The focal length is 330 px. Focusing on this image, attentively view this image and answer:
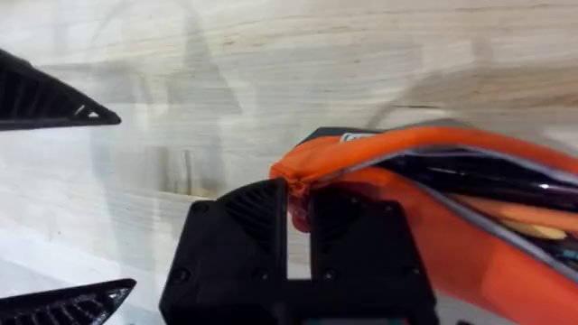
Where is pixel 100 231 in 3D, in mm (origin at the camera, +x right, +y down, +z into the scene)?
(-227, 87, 391)

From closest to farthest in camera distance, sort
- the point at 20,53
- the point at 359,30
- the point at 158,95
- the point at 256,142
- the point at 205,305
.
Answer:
1. the point at 205,305
2. the point at 359,30
3. the point at 256,142
4. the point at 158,95
5. the point at 20,53

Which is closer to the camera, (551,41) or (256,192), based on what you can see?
(256,192)

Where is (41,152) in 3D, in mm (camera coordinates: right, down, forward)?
(-328, -8, 430)

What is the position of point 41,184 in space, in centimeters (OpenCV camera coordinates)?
(-32.9, 3.5, 43.3)

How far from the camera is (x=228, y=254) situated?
4.62 inches

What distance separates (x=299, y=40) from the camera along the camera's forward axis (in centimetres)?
27.4

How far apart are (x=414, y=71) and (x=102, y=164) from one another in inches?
13.67

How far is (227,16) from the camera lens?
30.1 cm

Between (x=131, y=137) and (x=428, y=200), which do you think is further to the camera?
(x=131, y=137)

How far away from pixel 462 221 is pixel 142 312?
13.82 inches

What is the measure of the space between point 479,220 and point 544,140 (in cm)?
7.0

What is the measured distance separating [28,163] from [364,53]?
1.508ft

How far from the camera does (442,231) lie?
0.628ft

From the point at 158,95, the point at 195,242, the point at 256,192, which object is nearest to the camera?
the point at 195,242

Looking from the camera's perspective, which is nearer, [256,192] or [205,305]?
[205,305]

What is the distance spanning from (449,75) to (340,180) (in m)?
0.117

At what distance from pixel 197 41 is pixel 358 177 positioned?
219 millimetres

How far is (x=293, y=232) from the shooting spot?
0.287m

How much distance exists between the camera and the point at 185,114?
12.91 inches

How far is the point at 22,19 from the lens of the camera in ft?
1.404

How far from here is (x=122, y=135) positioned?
1.202 ft

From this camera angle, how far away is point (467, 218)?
0.644ft
